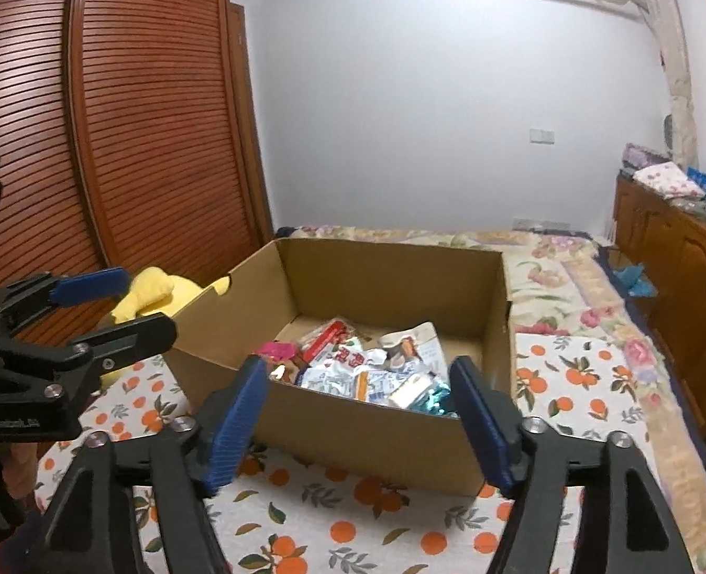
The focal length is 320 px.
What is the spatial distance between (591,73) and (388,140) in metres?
1.480

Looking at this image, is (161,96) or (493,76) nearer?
(161,96)

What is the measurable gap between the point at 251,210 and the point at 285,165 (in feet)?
3.430

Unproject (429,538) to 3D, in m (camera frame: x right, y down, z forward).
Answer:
(0.060, 0.201, 0.194)

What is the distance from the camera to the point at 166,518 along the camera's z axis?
1.76 inches

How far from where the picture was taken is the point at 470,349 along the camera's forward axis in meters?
0.382

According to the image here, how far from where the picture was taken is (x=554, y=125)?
5.045 feet

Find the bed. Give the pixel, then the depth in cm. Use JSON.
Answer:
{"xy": [367, 531], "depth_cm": 20.7}

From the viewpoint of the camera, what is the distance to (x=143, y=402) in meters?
0.341

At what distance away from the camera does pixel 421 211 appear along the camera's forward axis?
2.121m

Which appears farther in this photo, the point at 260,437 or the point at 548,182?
the point at 548,182

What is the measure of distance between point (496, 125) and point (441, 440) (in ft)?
6.648

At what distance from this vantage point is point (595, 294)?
87.1cm

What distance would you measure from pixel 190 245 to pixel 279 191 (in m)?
1.454

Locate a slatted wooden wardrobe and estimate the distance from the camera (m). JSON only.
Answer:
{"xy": [105, 138], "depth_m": 0.622}

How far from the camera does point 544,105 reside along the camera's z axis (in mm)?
1495

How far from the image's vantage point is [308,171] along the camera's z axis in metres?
2.206

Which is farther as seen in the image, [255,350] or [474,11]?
[474,11]

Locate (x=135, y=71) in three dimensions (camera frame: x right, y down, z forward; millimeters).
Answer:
(-665, -643, 641)

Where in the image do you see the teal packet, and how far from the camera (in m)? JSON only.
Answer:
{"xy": [432, 398], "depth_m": 0.285}
